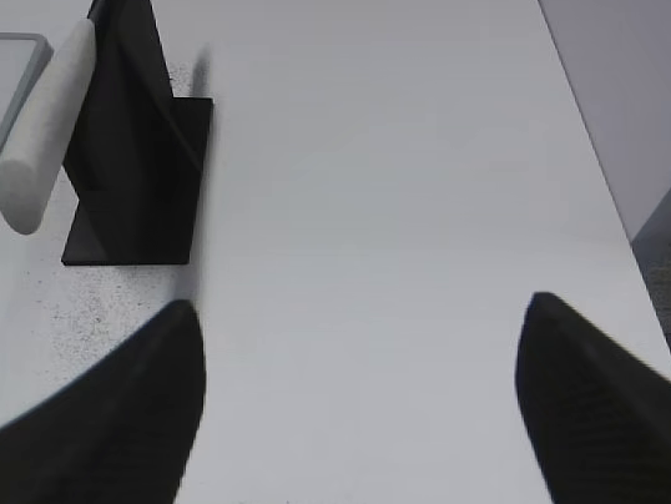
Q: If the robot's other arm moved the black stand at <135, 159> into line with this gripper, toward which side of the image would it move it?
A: right
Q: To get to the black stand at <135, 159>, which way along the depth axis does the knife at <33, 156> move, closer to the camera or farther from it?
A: farther
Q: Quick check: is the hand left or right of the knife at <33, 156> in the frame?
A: right
